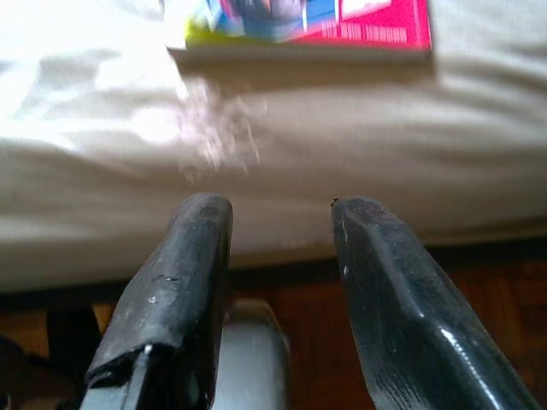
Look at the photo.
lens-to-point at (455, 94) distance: 19.6 centimetres
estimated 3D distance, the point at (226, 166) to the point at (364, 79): 9.4 centimetres
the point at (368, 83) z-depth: 19.6 centimetres
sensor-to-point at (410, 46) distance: 19.2 centimetres
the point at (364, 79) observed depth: 19.6 centimetres
